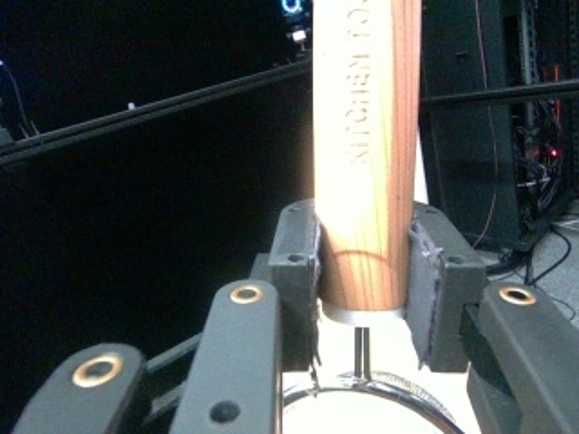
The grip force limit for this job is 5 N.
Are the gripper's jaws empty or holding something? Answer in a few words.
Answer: Holding something
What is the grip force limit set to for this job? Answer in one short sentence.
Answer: The grip force limit is set to 5 N.
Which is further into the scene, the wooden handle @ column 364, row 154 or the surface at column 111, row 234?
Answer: The surface at column 111, row 234.
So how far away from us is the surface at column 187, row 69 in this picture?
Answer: About 46.0 inches.
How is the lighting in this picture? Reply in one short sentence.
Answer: The lighting is uneven, with a very bright area in the lower middle and a dark background.
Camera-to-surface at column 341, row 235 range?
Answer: About 3.6 inches.
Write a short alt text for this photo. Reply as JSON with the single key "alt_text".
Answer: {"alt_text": "A dark robot gripper holding a kitchen tool by its wooden handle"}
